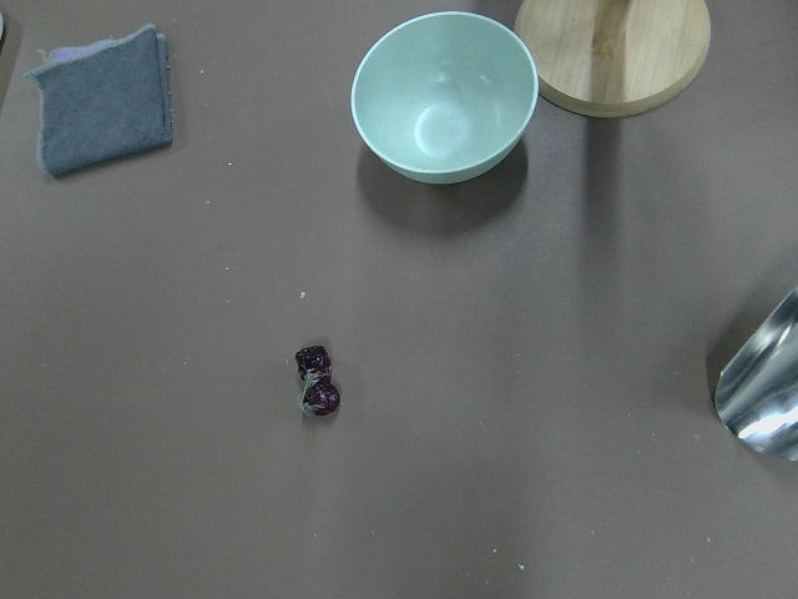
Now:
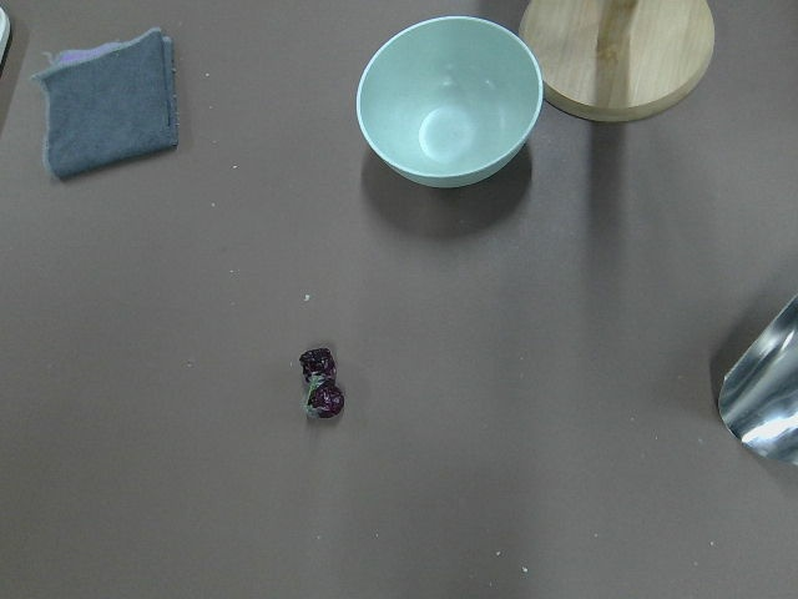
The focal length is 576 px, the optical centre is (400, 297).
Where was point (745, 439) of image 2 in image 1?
[741, 435]
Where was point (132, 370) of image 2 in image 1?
[127, 368]
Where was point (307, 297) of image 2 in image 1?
[303, 295]
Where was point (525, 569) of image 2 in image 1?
[522, 567]
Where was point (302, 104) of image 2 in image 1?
[297, 100]
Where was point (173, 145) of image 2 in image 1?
[168, 142]
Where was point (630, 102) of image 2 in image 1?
[626, 98]
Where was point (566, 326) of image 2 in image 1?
[563, 322]
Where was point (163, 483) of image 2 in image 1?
[159, 482]
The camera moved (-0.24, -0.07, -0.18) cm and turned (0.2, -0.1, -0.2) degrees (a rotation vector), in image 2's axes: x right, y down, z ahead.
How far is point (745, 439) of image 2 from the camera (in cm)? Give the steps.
Match in image 1: (741, 435)
Lens distortion: small
Without the rotation = (741, 435) rotated by (-0.2, 0.1, 0.2) degrees = (742, 438)
Disparity in x = 742 − 745 = -3 px, too small to triangulate
Estimated depth ≈ 36.5 cm
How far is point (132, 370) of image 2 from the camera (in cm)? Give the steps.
Match in image 1: (127, 368)
Lens distortion: small
Without the rotation = (127, 368) rotated by (-0.2, 0.1, 0.2) degrees = (128, 369)
Disparity in x = 128 − 132 = -4 px, too small to triangulate
Estimated depth ≈ 46.0 cm
